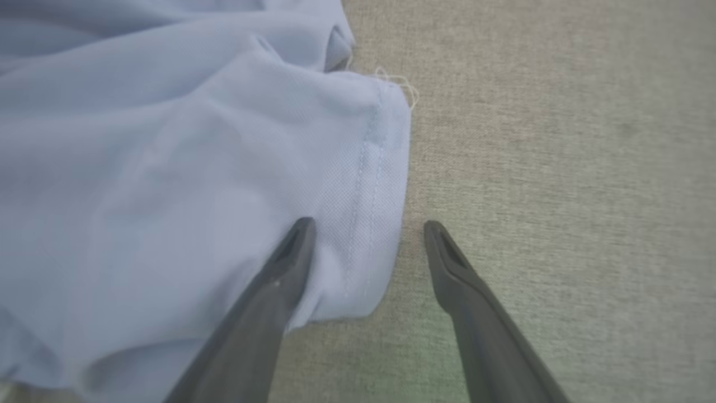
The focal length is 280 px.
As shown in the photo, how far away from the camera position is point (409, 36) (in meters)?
0.127

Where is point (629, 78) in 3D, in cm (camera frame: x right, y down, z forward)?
(12.1, -5.5, 11.8)

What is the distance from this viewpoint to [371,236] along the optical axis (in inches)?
4.13

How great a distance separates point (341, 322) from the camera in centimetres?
10.4

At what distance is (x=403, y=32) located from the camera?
0.417 ft

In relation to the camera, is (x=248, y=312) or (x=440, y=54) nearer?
(x=248, y=312)

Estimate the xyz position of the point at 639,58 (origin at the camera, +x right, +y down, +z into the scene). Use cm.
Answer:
(12.9, -6.6, 12.0)

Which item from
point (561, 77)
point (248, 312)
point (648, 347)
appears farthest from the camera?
point (561, 77)

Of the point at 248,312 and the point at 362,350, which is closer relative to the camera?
the point at 248,312

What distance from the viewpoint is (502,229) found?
0.357 ft

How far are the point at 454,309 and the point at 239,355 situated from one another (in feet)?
0.183

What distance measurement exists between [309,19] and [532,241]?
0.126 meters

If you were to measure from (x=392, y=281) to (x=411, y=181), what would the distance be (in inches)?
1.62

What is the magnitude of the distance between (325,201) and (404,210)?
32 mm

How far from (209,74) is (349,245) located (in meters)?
0.091

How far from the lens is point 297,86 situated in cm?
10.5

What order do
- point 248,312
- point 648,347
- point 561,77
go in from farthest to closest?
point 561,77 → point 648,347 → point 248,312

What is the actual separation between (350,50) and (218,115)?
65 millimetres

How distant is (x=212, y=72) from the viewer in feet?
0.368

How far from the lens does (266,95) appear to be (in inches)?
4.19

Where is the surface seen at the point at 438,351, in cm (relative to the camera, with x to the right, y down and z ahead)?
(2.9, 5.5, 10.1)

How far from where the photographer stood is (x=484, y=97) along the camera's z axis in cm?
12.1
